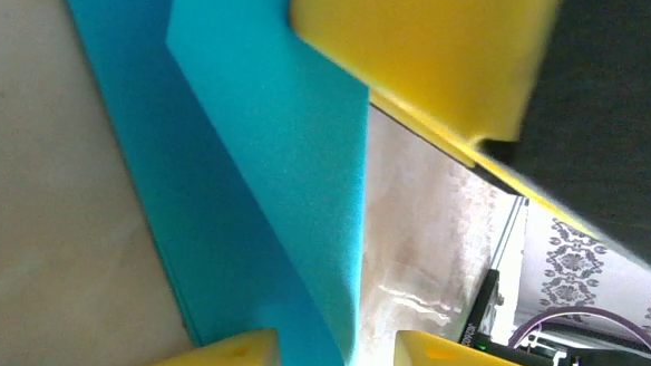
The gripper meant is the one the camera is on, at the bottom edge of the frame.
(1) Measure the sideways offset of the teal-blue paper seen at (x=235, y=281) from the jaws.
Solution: 2.0 cm left
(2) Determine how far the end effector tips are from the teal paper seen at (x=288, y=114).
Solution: ~5.2 cm
